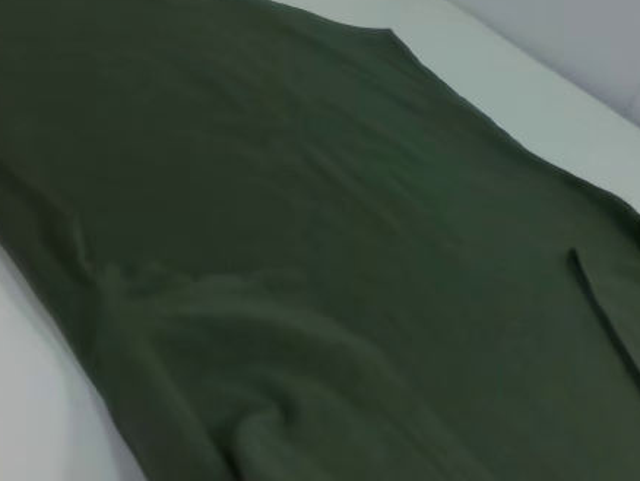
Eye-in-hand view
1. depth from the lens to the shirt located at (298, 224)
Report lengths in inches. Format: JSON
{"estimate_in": 17.8}
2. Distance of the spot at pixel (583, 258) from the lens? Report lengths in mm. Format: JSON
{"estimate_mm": 573}
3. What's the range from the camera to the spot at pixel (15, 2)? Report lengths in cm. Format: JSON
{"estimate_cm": 55.7}
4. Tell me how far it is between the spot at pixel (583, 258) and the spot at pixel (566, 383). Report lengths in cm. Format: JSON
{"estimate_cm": 16.9}
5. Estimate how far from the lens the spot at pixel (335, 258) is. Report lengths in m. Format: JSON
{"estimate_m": 0.435}
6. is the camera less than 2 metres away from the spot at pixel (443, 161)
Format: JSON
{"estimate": true}
